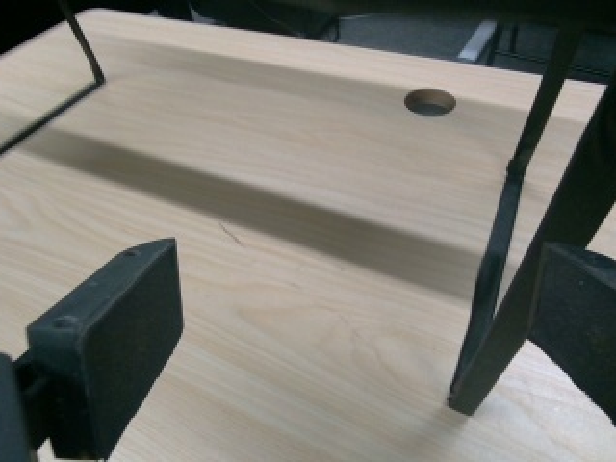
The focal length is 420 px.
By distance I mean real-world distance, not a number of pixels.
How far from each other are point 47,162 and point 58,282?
15.2 centimetres

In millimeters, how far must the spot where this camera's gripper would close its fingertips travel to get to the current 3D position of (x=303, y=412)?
153

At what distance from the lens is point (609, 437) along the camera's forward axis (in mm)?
212

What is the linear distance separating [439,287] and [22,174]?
37.6 centimetres

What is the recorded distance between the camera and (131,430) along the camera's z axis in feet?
0.760

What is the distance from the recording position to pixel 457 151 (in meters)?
0.356

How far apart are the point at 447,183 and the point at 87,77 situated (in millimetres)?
427

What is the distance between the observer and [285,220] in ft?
1.059

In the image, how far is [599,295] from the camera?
0.246 feet

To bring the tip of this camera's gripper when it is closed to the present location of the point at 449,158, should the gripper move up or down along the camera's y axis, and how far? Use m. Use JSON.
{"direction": "up", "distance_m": 0.070}

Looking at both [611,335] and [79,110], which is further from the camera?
[79,110]

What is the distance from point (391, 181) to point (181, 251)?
173 millimetres

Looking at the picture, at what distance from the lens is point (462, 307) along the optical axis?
266mm

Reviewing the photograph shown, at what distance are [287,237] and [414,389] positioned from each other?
137 millimetres

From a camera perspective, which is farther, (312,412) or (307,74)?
(307,74)

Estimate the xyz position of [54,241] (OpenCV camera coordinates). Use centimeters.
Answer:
(-19.6, 0.8, 32.6)

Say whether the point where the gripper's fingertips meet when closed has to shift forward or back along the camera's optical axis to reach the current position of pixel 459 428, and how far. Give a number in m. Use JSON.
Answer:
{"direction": "forward", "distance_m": 0.109}

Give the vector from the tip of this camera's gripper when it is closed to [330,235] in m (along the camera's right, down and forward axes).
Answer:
(0.005, -0.005, 0.197)

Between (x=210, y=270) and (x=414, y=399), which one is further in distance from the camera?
(x=210, y=270)

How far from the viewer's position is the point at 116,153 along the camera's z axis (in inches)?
15.47

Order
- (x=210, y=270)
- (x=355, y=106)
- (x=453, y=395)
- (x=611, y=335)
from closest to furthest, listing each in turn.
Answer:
(x=611, y=335) < (x=453, y=395) < (x=210, y=270) < (x=355, y=106)

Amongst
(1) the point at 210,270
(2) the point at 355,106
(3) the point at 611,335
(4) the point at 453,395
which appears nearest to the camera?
(3) the point at 611,335

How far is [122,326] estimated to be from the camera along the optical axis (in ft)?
0.232

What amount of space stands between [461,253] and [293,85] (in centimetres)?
25.8

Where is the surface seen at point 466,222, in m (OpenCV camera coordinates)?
(0.117, -0.006, 0.306)

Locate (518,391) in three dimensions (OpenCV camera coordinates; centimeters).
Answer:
(11.9, 9.0, 23.1)

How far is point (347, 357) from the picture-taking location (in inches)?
9.90
